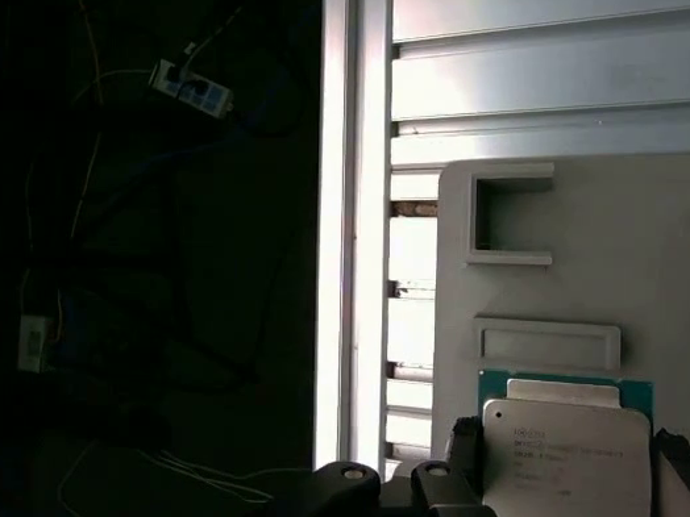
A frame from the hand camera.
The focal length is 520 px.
depth at point (577, 508):
14.6 centimeters.
point (659, 512) z-depth:
13.9 centimeters.
farther of the cpu located at (566, 488) and point (345, 163):
Point (345, 163).
est. distance point (121, 450) to the cpu located at (566, 488):
132.2 centimeters.
point (451, 137) compared to point (92, 0), nearer:
Point (451, 137).
